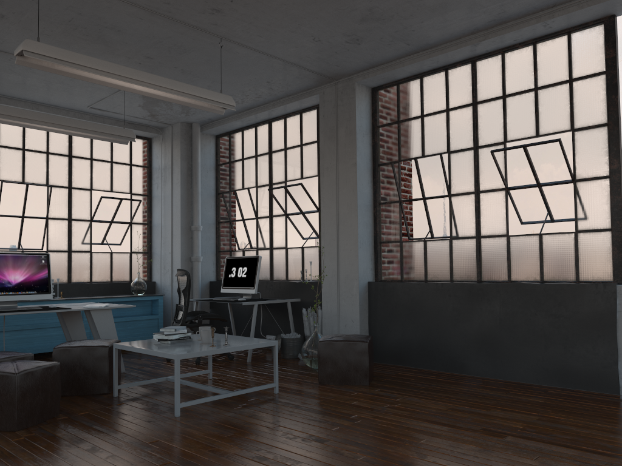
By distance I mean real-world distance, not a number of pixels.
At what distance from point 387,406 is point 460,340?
155 centimetres

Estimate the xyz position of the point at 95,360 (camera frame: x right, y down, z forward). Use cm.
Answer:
(-184, 96, 459)

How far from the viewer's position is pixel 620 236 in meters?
4.48

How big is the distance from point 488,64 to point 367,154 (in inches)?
62.9

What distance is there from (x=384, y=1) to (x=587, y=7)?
1661 millimetres

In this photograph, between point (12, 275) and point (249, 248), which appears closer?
point (12, 275)

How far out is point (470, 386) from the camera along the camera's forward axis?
4.75 meters

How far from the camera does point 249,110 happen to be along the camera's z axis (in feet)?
24.2

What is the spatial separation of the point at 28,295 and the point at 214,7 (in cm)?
328

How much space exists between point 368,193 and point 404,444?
11.5ft

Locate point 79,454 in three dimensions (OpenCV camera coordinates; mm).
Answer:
(-1322, 1184, 3080)

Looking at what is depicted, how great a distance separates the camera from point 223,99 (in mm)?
4989

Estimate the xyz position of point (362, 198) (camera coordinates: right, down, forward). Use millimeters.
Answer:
(583, -560, 6115)

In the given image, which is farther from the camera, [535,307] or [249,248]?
[249,248]

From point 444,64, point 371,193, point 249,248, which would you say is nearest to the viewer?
point 444,64

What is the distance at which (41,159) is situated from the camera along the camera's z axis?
7342 millimetres

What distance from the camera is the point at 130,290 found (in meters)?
8.04

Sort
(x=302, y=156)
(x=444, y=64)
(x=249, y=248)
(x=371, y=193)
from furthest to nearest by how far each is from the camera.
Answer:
(x=249, y=248) > (x=302, y=156) > (x=371, y=193) > (x=444, y=64)

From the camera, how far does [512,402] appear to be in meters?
4.16

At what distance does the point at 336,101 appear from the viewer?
6301 millimetres

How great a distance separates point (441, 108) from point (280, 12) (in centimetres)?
203

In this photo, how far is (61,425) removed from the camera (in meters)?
3.68

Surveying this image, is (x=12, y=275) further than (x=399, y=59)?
No
